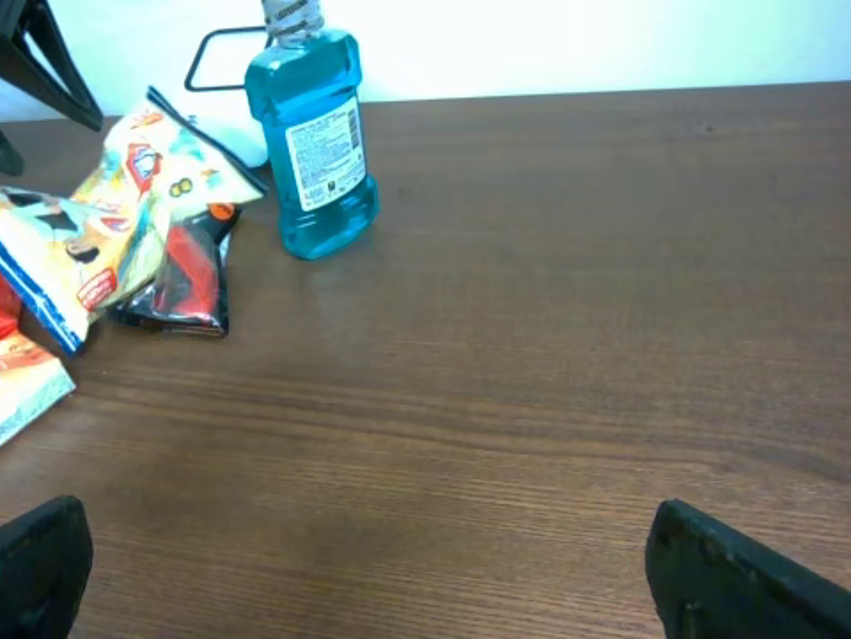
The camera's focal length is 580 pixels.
Prompt: Suppose the image is cut down the middle and the two halves trade places. Would the packet at pixel (77,247) then sit in the left-hand half?
Response: no

Prompt: To move the packet at pixel (77,247) onto the spot of the bottle at pixel (305,71) by the shortest path, which way does it go in the image, left or right?
Response: right

Prompt: Scanning this photo from bottom to top, which do you reach first, the bottle at pixel (305,71) or the packet at pixel (77,247)?
Response: the packet

